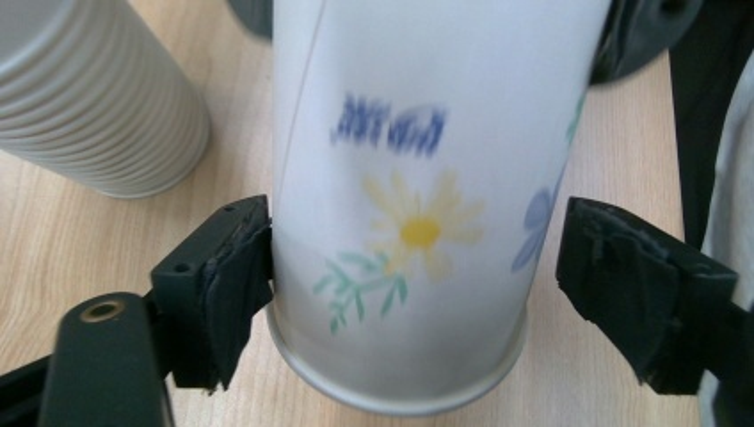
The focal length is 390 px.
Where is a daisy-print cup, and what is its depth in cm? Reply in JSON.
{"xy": [431, 89], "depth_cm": 5.3}
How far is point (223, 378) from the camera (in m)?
0.072
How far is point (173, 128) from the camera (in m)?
0.170
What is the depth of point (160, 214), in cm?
18.9
